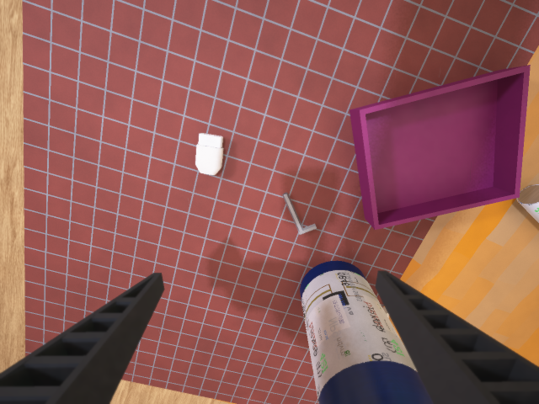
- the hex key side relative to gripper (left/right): right
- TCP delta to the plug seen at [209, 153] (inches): left: 1.8, up: 1.7, forward: 3.8
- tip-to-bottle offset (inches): right: 2.1, down: 2.4, forward: 0.8
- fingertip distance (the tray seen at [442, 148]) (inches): 7.0
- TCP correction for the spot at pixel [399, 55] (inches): right: 3.7, up: 4.3
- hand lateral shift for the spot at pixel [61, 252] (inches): left: 7.6
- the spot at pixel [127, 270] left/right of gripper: left
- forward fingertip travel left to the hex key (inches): 4.1
